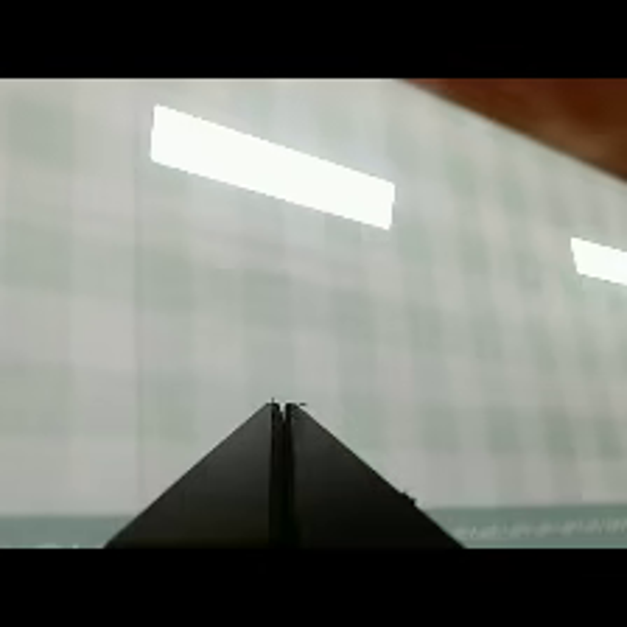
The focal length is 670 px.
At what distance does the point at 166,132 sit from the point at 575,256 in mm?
458

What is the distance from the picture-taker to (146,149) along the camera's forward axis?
0.437 meters

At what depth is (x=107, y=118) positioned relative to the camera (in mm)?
426

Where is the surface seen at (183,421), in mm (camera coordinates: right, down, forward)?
(-66, 58, 405)

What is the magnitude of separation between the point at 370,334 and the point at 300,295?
0.220 ft

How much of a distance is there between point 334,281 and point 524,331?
0.719 feet

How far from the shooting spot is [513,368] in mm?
595

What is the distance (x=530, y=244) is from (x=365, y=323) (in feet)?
0.809

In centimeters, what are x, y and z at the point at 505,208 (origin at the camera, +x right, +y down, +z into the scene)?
(20.7, -11.3, 65.3)

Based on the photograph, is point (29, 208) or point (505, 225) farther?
point (505, 225)

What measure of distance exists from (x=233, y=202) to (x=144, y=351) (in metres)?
0.129

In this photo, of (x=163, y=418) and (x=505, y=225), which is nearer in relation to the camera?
(x=163, y=418)

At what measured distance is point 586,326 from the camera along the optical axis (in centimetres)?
67.8

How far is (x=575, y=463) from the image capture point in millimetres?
604

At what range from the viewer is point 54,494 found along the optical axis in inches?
13.91

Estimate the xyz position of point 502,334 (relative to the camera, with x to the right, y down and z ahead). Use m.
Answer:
(0.187, 0.009, 0.599)

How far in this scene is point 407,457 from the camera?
19.59 inches

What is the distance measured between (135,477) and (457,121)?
45.7cm

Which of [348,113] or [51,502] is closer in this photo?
[51,502]

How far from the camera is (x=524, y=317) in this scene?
625mm

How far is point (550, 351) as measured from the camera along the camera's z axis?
2.072 ft
